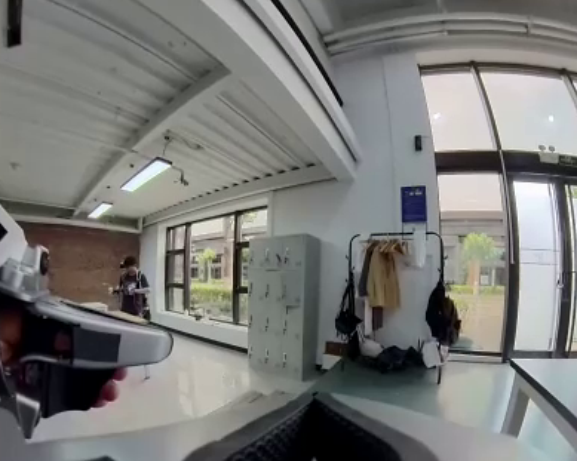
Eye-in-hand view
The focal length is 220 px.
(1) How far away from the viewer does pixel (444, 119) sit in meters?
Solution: approximately 2.72 meters
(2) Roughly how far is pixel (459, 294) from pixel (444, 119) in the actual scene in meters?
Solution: approximately 2.45 meters
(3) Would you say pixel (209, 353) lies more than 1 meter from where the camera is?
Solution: yes
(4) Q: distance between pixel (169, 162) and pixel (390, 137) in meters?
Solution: approximately 2.77 meters
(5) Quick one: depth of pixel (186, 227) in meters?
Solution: approximately 5.43 meters
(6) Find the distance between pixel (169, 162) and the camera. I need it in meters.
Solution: approximately 2.51 meters
